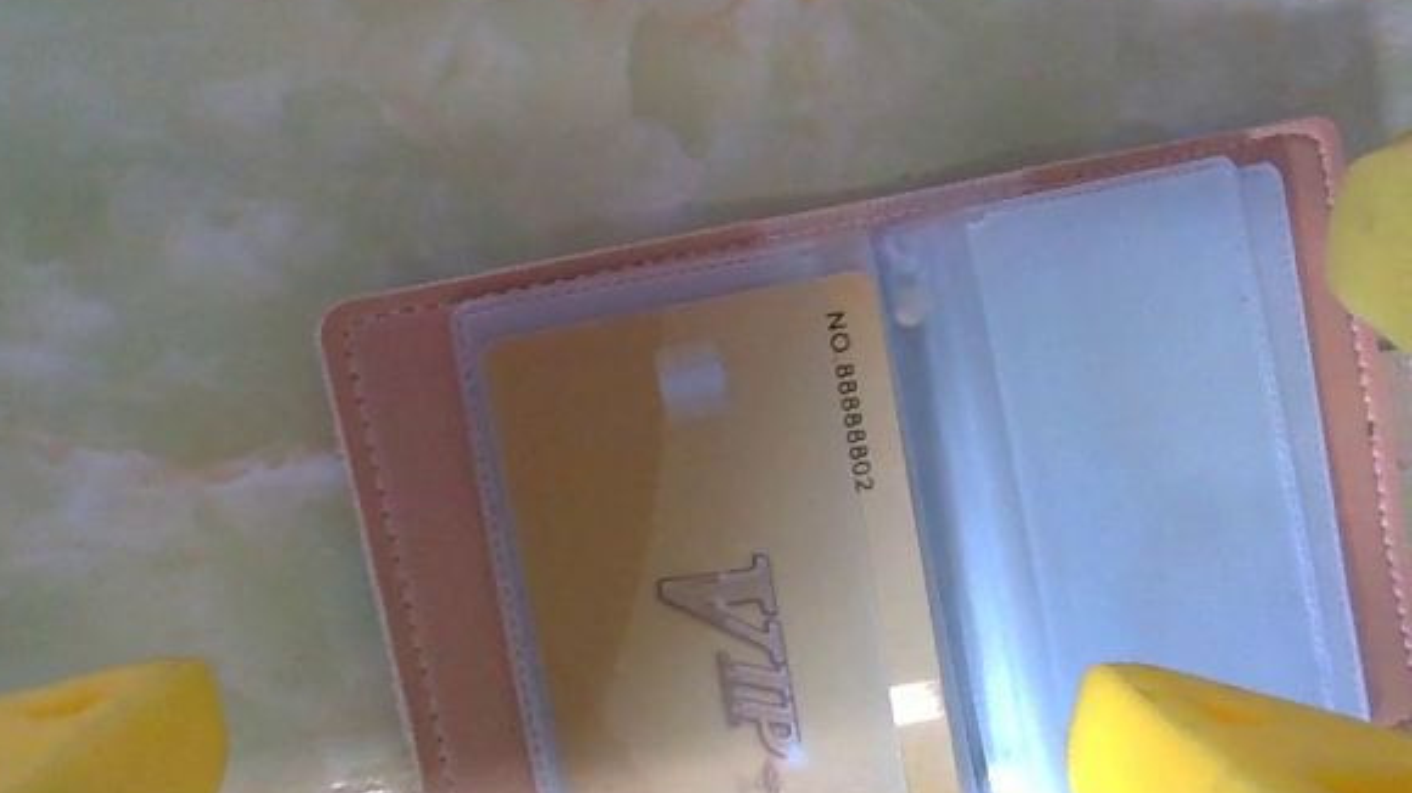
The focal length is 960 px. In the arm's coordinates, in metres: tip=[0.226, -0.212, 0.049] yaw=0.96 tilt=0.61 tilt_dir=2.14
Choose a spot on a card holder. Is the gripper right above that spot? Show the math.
Card holder: at (726, 692)
Where the gripper would land: (585, 591)
Gap right in the picture ≈ 0.021 m
Gap up in the picture ≈ -0.014 m
Picture right, in the arm's axes = (cos(yaw), sin(yaw)) = (cos(0.96), sin(0.96)) = (0.574, 0.819)
Picture up, in the arm's axes = (-sin(yaw), cos(yaw)) = (-0.819, 0.574)
Move = gap right · picture right + gap up · picture up = 0.021 · (0.574, 0.819) + (-0.014) · (-0.819, 0.574) = (0.024, 0.009) m
Goal = tip + move = (0.226, -0.212) + (0.024, 0.009) = (0.250, -0.203) m
Distance to move = √(0.024² + 0.009²) = 0.026 m
Lined up (within 0.02 m)? 0.026 ≥ 0.02, so no
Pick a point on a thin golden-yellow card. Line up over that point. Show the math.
Thin golden-yellow card: at (721, 577)
Where the gripper would land: (585, 591)
Gap right in the picture ≈ 0.019 m
Gap up in the picture ≈ 0.001 m
Picture right, in the arm's axes = (cos(yaw), sin(yaw)) = (cos(0.96), sin(0.96)) = (0.574, 0.819)
Picture up, in the arm's axes = (-sin(yaw), cos(yaw)) = (-0.819, 0.574)
Move = gap right · picture right + gap up · picture up = 0.019 · (0.574, 0.819) + 0.001 · (-0.819, 0.574) = (0.010, 0.016) m
Goal = tip + move = (0.226, -0.212) + (0.010, 0.016) = (0.236, -0.196) m
Distance to move = √(0.010² + 0.016²) = 0.019 m
Lined up to begin with (within 0.02 m)? 0.019 < 0.02, so yes
